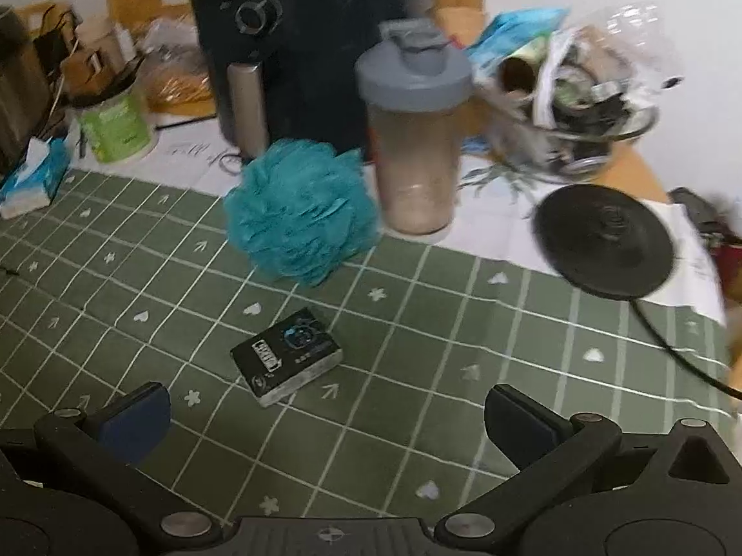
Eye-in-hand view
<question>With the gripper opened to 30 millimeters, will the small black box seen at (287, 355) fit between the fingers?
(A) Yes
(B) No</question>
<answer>B</answer>
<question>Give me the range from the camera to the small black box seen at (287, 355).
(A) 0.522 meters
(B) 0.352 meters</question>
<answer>B</answer>
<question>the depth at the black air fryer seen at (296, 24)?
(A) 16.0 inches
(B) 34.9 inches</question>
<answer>A</answer>
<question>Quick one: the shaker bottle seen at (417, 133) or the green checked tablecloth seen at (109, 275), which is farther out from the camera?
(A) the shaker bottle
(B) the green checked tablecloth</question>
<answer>B</answer>
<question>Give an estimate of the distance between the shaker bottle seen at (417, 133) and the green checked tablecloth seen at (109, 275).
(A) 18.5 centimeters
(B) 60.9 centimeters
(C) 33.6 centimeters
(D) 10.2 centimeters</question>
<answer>C</answer>
